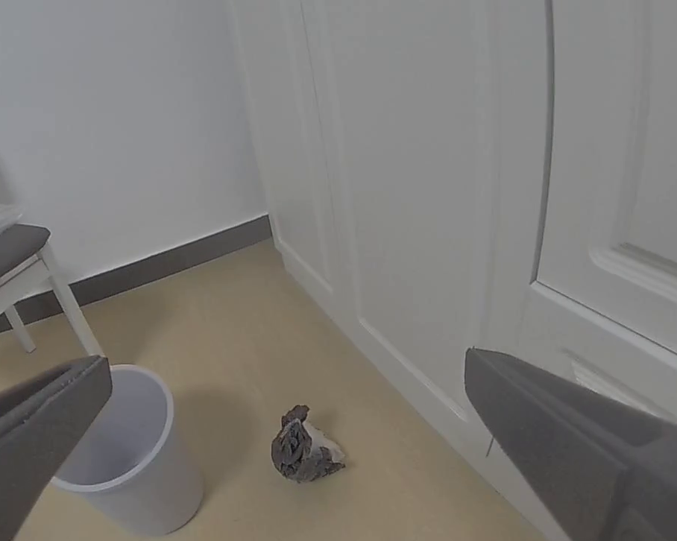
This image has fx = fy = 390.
> What's the length of the vector from the spot at pixel 524,314 to the spot at pixel 332,346 (inches)? Format: JSON
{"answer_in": 23.7}
> Which object lies further away from the lens, the spot at pixel 292,121 or the spot at pixel 332,346? Format: JSON
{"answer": "spot at pixel 332,346"}
> Checking: how far is the spot at pixel 511,254 from my camera right now (inches)? Format: JSON
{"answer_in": 15.0}
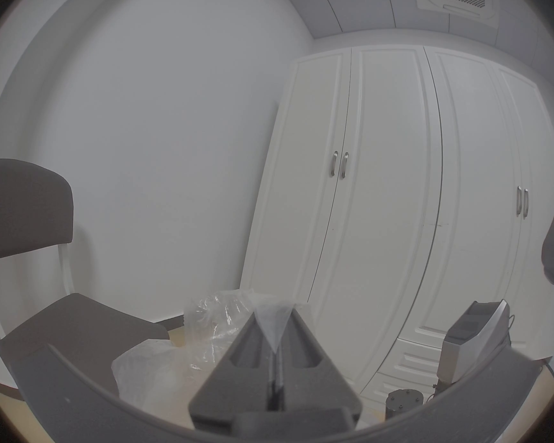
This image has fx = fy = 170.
> What's the length of the vector from the spot at pixel 188,221 to the spot at pixel 323,297 (inches)? Format: JSON
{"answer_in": 28.7}
> Which object lies further away from the lens, the spot at pixel 188,221 or the spot at pixel 345,312? Format: JSON
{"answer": "spot at pixel 188,221"}
> Checking: how far is the spot at pixel 270,168 from my camera right now (inches)? Format: JSON
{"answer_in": 32.9}
